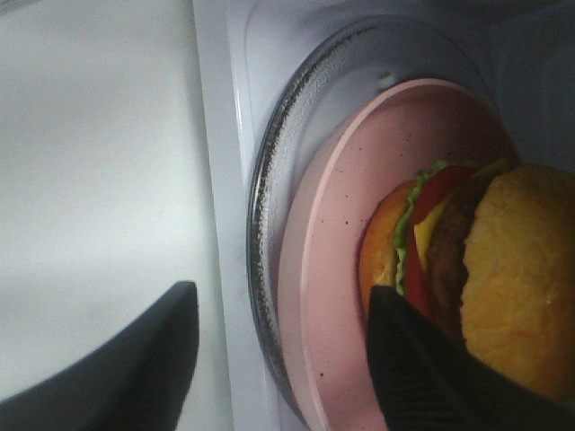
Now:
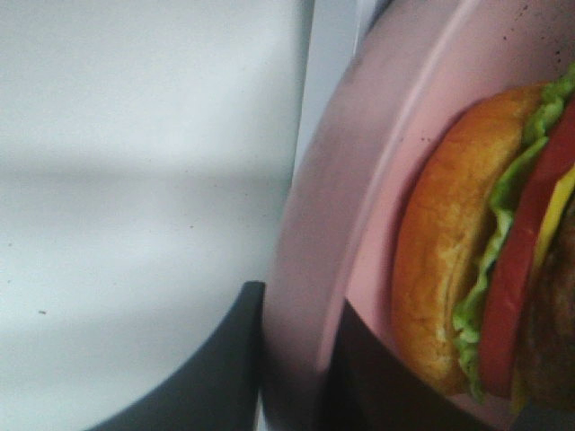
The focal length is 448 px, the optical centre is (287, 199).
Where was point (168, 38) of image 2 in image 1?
[108, 212]
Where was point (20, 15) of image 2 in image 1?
out of view
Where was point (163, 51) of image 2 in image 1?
[105, 224]
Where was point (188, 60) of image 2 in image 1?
[127, 224]
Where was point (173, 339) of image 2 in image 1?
out of view
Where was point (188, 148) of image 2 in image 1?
[140, 294]
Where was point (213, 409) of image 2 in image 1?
on the gripper
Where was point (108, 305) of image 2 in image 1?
out of view
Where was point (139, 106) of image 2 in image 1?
[93, 273]
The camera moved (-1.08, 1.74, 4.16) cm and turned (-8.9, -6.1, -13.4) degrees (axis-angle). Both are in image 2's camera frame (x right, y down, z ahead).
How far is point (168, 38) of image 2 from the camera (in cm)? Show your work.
In image 1: (108, 212)
Lens distortion: small
With the camera's turn undone = (108, 212) rotated by (8.9, 6.1, 13.4) degrees = (169, 108)
Shift in y = 108 - 38 = 70 px
Pixels from centre = 108 - 199 = -91 px
Depth = (focal length * move down - pixels from centre * move ahead) / shift = (448 * 1.74 - (-91) * 4.16) / 70 = (779.52 - (-378.56)) / 70 = 1158.08 / 70 = 16.5 cm
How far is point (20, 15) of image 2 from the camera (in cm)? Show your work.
In image 1: out of view, so can't triangulate
Estimated depth ≈ 14.3 cm
